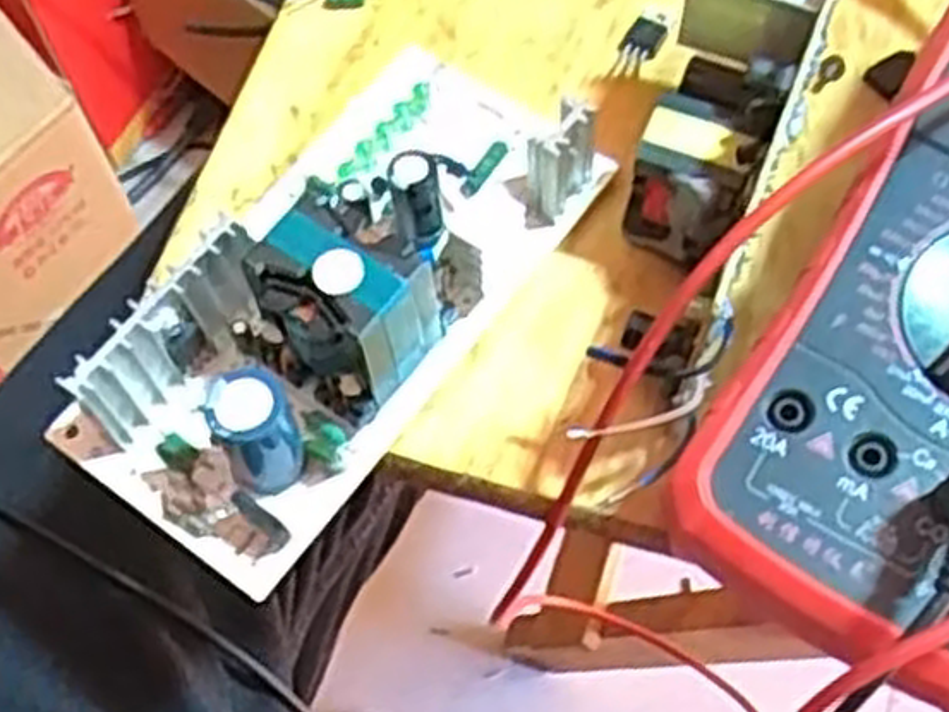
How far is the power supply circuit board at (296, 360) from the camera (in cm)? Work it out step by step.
Endpoints: (496, 92), (141, 515)
Real span ≈ 13.5 cm
Span in the image = √((496 − 141)² + (515 − 92)²) = 552 px
Focal length ≈ 1240 px
Distance = focal length × real span ÷ span in the image = 1240 × 13.5 ÷ 552 = 30.3 cm
